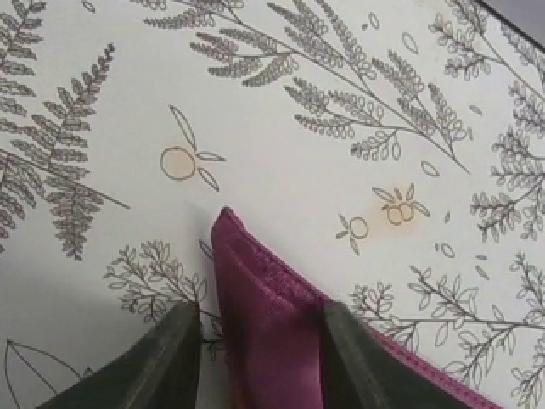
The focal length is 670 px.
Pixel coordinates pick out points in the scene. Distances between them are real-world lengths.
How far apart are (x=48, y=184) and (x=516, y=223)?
0.138 meters

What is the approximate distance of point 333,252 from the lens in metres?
0.174

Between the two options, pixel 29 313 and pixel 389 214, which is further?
pixel 389 214

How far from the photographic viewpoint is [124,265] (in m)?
0.149

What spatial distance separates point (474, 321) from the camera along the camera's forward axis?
192 mm

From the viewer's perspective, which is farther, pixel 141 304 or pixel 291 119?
pixel 291 119

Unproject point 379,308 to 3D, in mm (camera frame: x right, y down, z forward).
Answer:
(29, 28, 178)

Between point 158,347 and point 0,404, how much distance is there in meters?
0.046

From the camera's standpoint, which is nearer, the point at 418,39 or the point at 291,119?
the point at 291,119

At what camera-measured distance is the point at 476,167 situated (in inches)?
7.89

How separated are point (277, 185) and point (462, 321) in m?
0.069

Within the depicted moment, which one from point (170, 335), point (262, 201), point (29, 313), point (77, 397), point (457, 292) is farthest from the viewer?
point (457, 292)

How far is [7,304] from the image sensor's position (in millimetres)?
137

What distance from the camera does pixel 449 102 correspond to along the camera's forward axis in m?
0.199

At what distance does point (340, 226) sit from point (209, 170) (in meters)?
0.039

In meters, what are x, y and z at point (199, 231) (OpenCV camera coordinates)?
(-0.017, 0.007, 0.158)

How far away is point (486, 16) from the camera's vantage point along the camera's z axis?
211 millimetres

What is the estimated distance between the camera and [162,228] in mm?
154

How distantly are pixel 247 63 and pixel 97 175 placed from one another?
0.048m

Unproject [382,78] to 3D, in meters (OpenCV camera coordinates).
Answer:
(0.031, -0.035, 0.189)

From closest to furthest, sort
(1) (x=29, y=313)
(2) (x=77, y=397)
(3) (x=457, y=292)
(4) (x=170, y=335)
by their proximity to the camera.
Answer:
1. (2) (x=77, y=397)
2. (4) (x=170, y=335)
3. (1) (x=29, y=313)
4. (3) (x=457, y=292)

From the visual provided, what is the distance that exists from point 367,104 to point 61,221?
0.088 m

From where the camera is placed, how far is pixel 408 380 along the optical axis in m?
0.096
